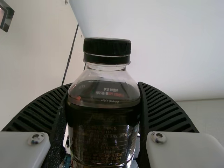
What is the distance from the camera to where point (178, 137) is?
6.5 cm

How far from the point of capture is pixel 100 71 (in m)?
0.106

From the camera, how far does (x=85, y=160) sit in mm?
101

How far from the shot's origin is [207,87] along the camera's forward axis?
1071 millimetres

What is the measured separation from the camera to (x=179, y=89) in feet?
3.835

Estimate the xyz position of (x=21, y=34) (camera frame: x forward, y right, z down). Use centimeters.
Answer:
(34.0, -22.8, -12.0)

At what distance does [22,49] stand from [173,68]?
835 millimetres

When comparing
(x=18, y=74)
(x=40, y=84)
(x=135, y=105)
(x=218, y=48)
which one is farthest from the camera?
(x=218, y=48)

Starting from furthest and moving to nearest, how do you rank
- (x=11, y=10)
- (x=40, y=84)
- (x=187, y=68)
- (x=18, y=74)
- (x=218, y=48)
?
(x=187, y=68), (x=218, y=48), (x=40, y=84), (x=18, y=74), (x=11, y=10)

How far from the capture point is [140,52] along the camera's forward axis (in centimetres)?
79.9

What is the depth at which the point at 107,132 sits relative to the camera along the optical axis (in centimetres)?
9.3

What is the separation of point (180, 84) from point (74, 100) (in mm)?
1137

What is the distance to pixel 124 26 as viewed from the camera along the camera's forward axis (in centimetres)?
65.0

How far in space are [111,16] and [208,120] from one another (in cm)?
119.5

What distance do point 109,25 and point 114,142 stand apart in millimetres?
638

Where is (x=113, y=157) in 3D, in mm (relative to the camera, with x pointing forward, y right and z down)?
(99, 1, 56)

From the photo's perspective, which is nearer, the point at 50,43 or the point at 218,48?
the point at 50,43

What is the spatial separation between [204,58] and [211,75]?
230 mm

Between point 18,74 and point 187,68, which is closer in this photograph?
point 18,74

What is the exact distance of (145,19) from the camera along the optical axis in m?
0.593

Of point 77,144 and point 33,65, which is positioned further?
point 33,65

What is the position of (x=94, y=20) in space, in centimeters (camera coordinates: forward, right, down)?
(64.3, -8.1, -28.8)

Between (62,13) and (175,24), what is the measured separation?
0.473 m
